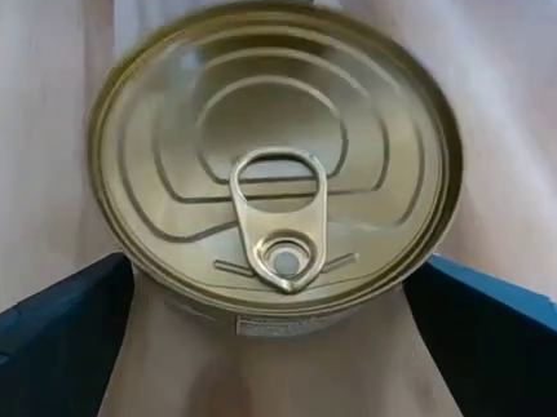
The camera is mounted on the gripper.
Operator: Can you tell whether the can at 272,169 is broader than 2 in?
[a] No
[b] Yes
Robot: b
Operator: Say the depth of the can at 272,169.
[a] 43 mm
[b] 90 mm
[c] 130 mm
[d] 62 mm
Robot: b
